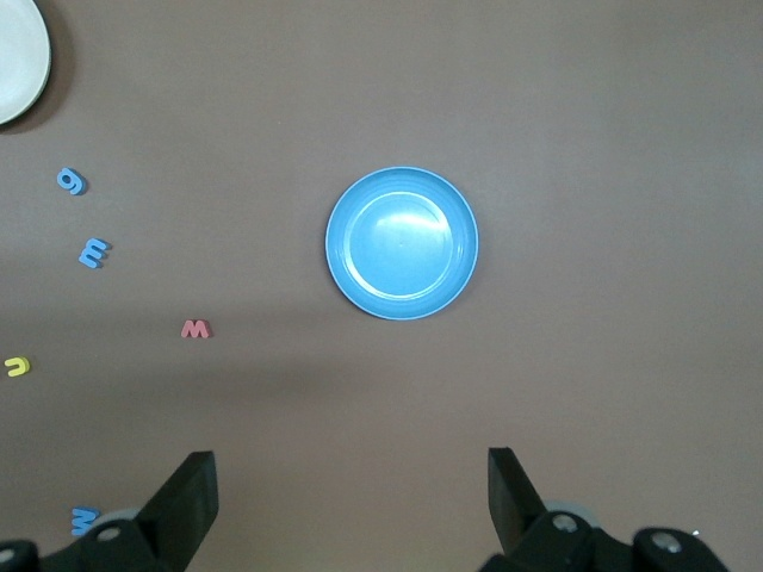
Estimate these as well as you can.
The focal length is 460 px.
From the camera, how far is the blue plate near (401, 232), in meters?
Looks like 0.613 meters.

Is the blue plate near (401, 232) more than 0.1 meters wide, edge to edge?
Yes

